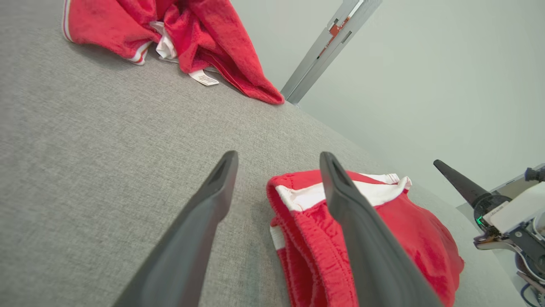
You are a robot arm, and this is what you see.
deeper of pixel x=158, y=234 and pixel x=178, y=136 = Pixel x=178, y=136
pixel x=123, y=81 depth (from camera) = 19.1 centimetres
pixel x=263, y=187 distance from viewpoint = 19.8 centimetres
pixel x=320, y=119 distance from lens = 73.0 centimetres
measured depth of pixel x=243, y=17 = 55.2 centimetres
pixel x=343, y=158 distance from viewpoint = 33.2 centimetres
